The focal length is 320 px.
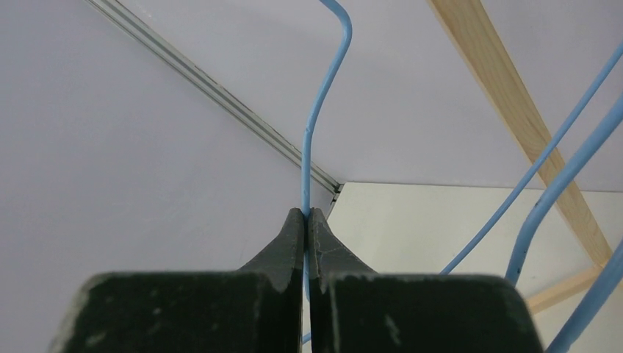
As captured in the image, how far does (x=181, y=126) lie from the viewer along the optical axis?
75.1cm

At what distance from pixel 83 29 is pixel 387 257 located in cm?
78.6

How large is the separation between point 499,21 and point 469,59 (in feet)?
0.572

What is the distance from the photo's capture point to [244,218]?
2.783 ft

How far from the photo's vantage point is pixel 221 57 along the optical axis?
669 mm

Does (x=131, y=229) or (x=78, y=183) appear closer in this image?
(x=78, y=183)

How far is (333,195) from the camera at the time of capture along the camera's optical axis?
1000 mm

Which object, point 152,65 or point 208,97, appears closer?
point 152,65

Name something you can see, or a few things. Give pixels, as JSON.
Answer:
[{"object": "light-blue hanger", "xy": [307, 145]}]

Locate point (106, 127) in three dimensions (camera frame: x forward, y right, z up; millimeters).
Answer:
(666, -431, 106)

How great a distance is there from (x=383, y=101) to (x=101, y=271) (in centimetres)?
66.8

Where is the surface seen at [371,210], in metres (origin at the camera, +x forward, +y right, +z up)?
(0.801, 0.155, -0.083)

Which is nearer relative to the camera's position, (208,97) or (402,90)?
(402,90)

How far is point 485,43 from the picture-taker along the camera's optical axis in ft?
0.687

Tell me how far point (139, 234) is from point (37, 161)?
0.780 ft

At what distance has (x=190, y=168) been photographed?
2.511ft

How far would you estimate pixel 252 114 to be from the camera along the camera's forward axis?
0.829 metres

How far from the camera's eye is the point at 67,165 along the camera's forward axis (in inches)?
24.82
